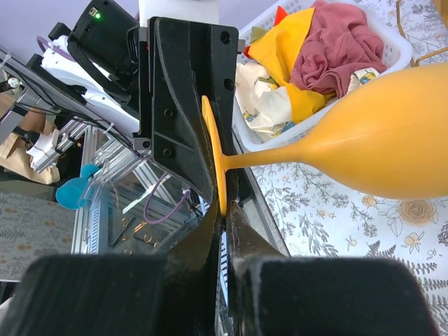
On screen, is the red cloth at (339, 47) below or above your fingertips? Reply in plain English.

The red cloth at (339, 47) appears above the fingertips in the picture.

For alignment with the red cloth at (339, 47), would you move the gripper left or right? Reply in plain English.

To bring the tool in line with the red cloth at (339, 47), nudge it right.

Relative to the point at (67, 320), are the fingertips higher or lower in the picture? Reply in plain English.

In the picture, the fingertips appear higher than the point at (67, 320).

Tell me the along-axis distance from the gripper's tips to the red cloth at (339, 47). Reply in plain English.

Counting only the direction the gripper points, the red cloth at (339, 47) is ahead of the jaw tips by 0.332 metres.

